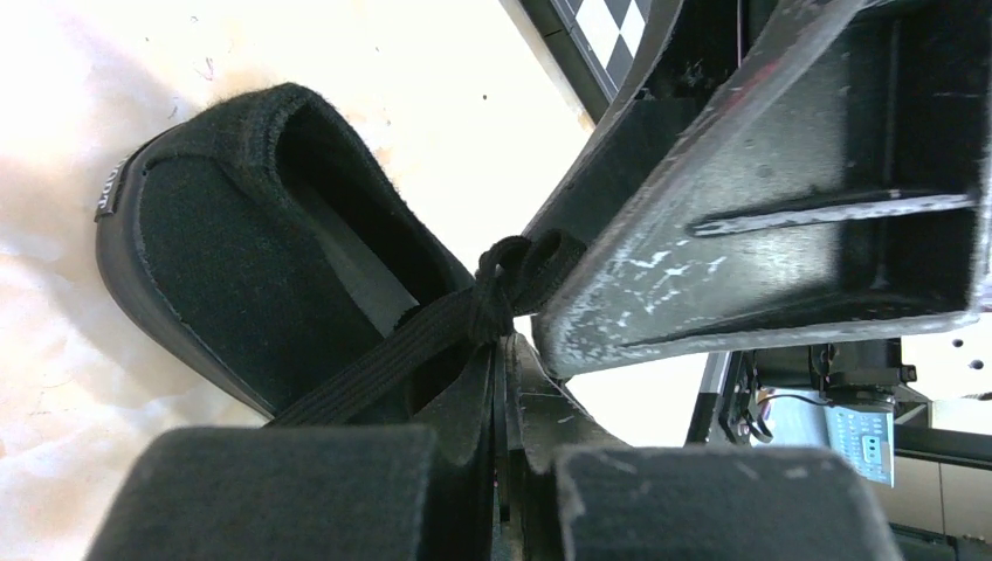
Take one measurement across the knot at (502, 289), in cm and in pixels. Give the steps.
Physical span ≈ 3.2 cm
Opposite edges: (469, 323), (561, 231)
Span in pixels = sqrt((561 - 469)^2 + (323 - 231)^2) = 130 px
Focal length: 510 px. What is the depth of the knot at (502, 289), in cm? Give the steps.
Distance from the camera = focal length * physical span / span in pixels = 510 * 3.2 / 130 = 12.6 cm
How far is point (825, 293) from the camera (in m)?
0.10
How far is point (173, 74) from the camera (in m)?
0.14
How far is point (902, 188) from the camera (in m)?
0.09
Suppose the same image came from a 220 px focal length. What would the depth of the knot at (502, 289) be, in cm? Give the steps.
Distance from the camera = focal length * physical span / span in pixels = 220 * 3.2 / 130 = 5.4 cm
